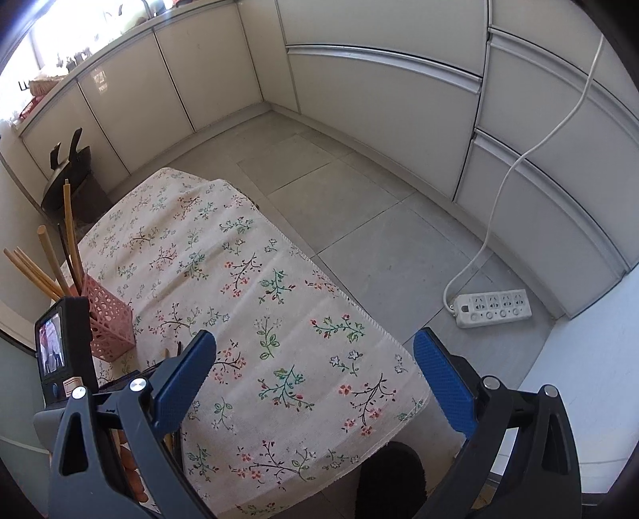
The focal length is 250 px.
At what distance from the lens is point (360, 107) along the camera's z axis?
61.0cm

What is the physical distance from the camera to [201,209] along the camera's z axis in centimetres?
37.2

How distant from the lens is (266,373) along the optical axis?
0.222 m

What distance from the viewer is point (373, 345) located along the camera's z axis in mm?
223

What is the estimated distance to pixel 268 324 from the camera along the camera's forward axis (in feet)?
0.819

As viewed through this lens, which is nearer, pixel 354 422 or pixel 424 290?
pixel 354 422

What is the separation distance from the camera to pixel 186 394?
7.5 centimetres

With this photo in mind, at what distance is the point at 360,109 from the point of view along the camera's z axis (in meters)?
0.615

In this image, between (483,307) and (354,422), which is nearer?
(354,422)

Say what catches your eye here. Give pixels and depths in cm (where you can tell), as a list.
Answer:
- white power strip (494,306): 43.5 cm
- dark bin (68,175)
- basket (110,319): 22.7 cm

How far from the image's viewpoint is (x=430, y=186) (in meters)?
0.583

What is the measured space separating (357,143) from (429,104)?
389mm

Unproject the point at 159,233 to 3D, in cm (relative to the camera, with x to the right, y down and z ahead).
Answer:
(-26.7, -5.2, 36.0)

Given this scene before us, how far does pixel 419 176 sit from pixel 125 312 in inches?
28.11

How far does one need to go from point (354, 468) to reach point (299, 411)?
7.8cm

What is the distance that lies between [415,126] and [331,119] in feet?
1.246

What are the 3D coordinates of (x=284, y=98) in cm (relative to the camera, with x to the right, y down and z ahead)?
(-13.7, -74.4, 91.9)

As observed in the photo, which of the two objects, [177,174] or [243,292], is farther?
[177,174]
